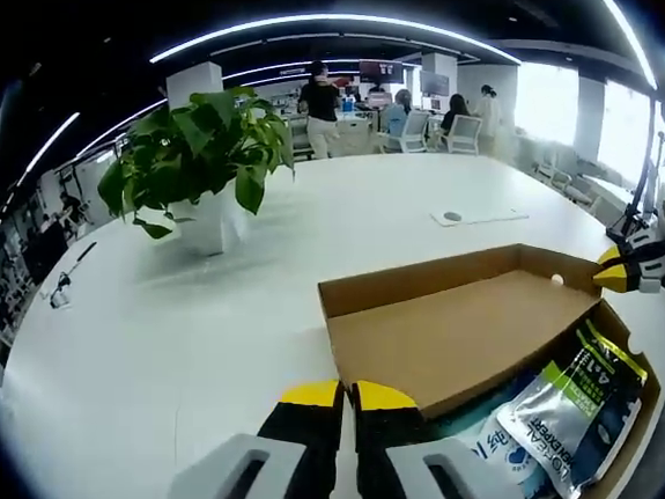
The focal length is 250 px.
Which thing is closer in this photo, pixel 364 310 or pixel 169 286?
pixel 364 310

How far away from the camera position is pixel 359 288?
0.842 ft

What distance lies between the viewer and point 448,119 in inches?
94.84

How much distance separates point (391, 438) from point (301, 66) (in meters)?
6.551

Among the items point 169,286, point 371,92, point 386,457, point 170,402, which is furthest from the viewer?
point 371,92

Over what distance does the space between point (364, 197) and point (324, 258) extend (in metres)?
0.253

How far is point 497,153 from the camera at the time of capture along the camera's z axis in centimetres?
308.5

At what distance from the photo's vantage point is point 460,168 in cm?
78.8

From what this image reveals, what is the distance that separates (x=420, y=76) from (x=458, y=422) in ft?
12.344

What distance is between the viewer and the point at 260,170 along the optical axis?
1.202 ft

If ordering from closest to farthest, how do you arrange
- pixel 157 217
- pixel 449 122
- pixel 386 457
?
pixel 386 457, pixel 157 217, pixel 449 122

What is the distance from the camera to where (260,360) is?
24.4 cm

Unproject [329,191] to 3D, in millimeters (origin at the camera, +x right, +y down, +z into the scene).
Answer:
(-10, -151, 624)

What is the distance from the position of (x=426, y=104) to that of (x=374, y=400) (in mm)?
3843

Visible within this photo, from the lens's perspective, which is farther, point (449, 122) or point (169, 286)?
point (449, 122)

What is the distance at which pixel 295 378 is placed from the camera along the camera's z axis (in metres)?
0.224

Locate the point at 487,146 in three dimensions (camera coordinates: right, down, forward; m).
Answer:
(2.108, -1.489, 2.672)

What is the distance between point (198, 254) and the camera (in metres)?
0.433

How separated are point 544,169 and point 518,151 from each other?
0.663 m

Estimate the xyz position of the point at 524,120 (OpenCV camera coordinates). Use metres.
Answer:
(3.503, -2.534, 3.026)

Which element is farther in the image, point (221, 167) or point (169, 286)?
point (169, 286)

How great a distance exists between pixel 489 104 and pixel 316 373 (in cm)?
353.6

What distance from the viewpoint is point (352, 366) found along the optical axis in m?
0.173
